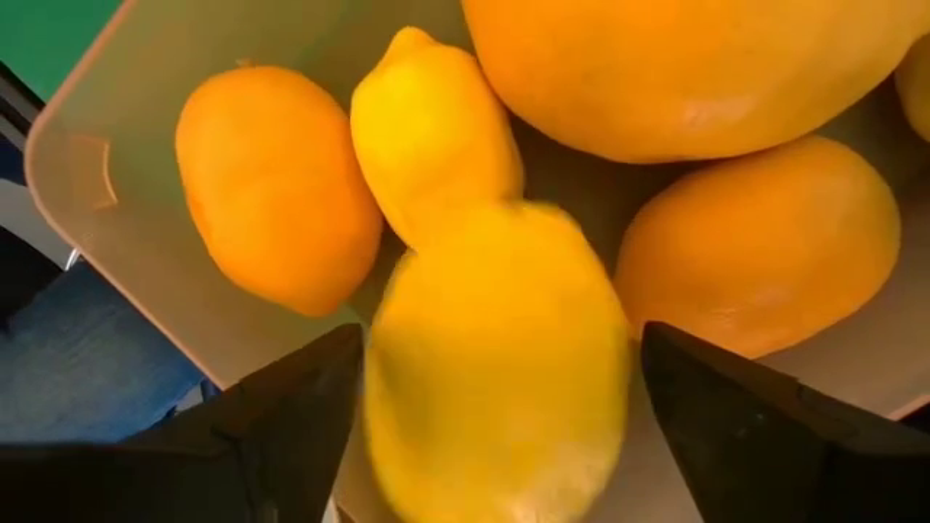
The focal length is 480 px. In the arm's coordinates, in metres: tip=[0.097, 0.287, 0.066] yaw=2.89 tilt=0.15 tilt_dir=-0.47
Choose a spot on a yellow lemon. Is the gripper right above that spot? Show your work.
Yellow lemon: at (494, 362)
Spot straight below the gripper: (510, 344)
Offset right in the image ~ -0.001 m
Offset up in the image ~ 0.002 m
Image right, in the arm's axes = (cos(yaw), sin(yaw)) = (cos(2.89), sin(2.89)) = (-0.969, 0.249)
Image up, in the arm's axes = (-sin(yaw), cos(yaw)) = (-0.249, -0.969)
Move = offset right * image right + offset up * image up = -0.001 * (-0.969, 0.249) + 0.002 * (-0.249, -0.969) = (0.000, -0.002) m
New position = tip + move = (0.097, 0.287) + (0.000, -0.002) = (0.097, 0.285) m
Distance to move = sqrt(0.000**2 + (-0.002)**2) = 0.002 m
Lined up (within 0.02 m)? 0.002 < 0.02, so yes
